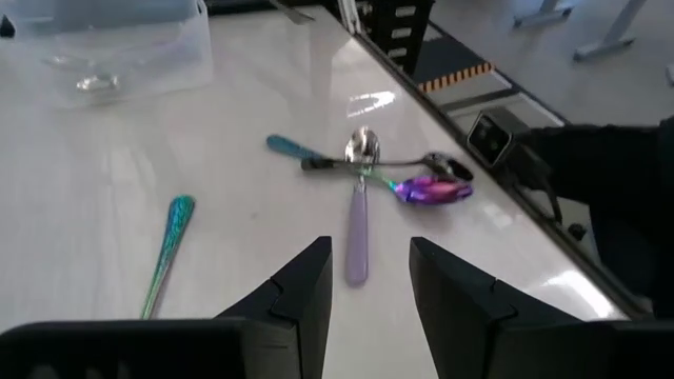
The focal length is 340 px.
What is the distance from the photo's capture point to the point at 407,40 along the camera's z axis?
2.322ft

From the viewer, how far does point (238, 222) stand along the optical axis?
300 mm

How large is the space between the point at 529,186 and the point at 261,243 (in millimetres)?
264

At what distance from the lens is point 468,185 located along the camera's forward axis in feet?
1.021

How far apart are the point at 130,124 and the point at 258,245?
0.711 feet

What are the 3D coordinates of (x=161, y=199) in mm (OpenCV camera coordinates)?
(-162, 6, 308)

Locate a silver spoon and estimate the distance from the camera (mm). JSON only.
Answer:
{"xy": [364, 147], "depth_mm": 352}

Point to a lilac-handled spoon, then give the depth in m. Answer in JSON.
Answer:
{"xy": [357, 241], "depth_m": 0.291}

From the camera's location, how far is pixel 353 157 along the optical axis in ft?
1.156

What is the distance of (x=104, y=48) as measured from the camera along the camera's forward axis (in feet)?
1.156

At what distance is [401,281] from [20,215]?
0.322m

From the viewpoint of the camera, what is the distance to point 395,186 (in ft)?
1.081

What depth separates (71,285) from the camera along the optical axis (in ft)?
0.810

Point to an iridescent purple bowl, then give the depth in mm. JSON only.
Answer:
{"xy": [431, 190], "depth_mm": 308}

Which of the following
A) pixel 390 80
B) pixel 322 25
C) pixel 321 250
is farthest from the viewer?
pixel 322 25

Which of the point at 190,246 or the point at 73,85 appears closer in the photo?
the point at 190,246

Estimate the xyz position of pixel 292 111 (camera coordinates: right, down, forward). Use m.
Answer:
(-0.059, -0.100, 0.420)

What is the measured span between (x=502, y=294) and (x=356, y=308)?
0.685 ft

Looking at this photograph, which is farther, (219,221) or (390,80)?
(390,80)

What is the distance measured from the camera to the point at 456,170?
35.7cm

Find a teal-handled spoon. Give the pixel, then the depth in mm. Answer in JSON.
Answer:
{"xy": [290, 146], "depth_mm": 365}
